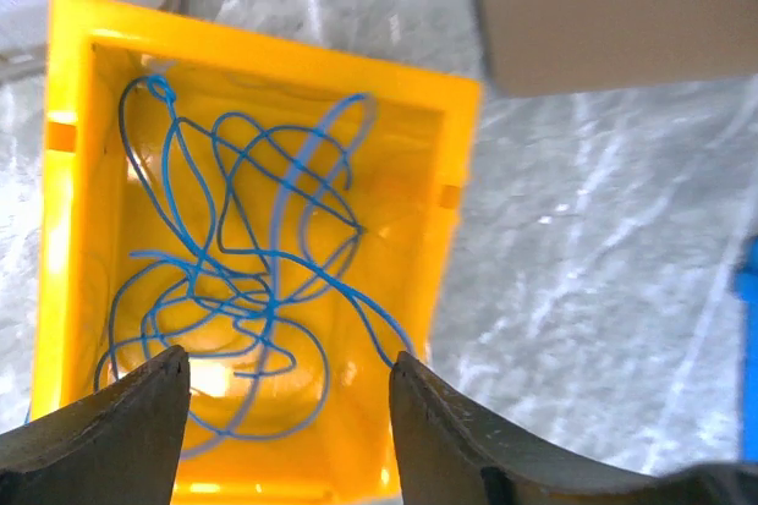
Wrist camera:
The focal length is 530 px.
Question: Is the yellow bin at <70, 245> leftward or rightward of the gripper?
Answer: left

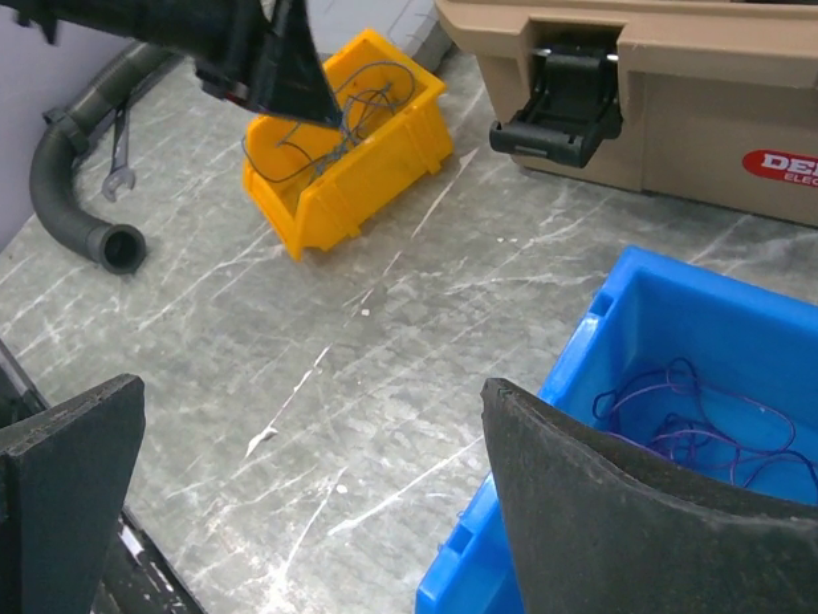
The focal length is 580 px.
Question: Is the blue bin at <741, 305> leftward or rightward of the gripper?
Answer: right

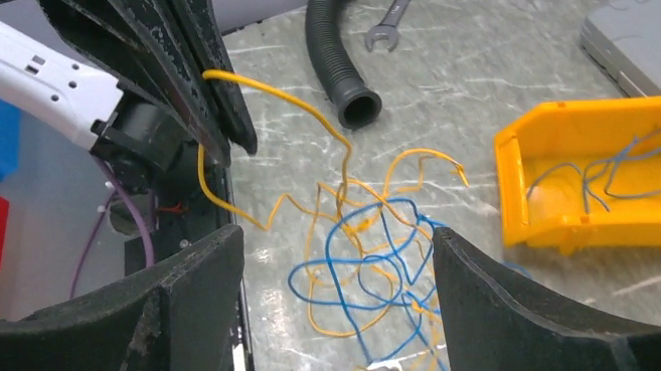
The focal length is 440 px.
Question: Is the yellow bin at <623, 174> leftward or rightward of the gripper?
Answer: right

